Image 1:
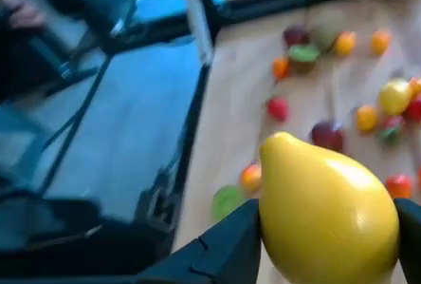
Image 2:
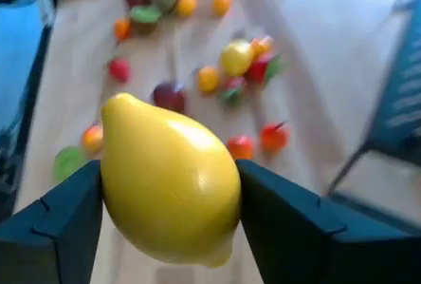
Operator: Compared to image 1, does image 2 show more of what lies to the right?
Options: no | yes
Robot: yes
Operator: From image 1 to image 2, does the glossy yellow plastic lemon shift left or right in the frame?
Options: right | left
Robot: left
